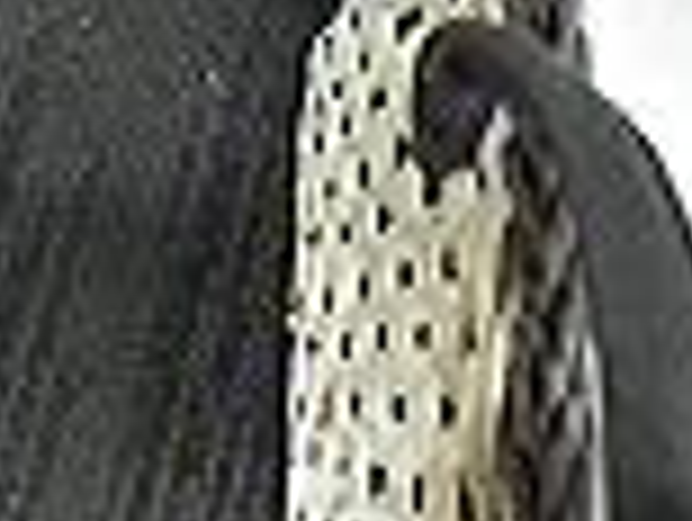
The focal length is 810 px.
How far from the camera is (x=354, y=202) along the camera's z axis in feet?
0.722

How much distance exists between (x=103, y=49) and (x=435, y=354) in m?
0.181

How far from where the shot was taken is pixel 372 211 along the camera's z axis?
0.206 m

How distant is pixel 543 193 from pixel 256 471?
0.593 feet

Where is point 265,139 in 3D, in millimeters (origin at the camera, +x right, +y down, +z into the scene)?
(-27, -43, 293)

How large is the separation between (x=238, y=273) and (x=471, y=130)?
0.156 m

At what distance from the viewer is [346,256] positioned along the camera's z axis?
8.90 inches

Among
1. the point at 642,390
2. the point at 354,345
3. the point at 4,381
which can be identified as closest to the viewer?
the point at 642,390

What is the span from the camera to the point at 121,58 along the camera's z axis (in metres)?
0.285

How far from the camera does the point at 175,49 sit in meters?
0.290

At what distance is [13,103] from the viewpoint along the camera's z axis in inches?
10.79

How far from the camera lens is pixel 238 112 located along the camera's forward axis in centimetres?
29.2

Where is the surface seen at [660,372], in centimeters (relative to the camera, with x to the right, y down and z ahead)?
(3.3, 1.2, 8.1)

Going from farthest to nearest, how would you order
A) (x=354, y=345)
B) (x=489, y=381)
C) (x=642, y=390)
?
1. (x=354, y=345)
2. (x=489, y=381)
3. (x=642, y=390)

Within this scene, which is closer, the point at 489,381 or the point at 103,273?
the point at 489,381

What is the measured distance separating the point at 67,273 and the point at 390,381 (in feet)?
0.430

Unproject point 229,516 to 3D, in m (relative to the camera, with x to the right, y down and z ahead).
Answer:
(-0.036, 0.083, 0.270)

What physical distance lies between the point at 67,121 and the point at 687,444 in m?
0.242

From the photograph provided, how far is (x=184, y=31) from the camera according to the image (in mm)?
292

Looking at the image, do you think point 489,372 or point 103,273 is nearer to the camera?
point 489,372

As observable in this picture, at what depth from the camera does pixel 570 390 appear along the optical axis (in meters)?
0.117

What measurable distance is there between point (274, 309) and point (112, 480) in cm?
7.2

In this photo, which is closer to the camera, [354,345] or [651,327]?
[651,327]
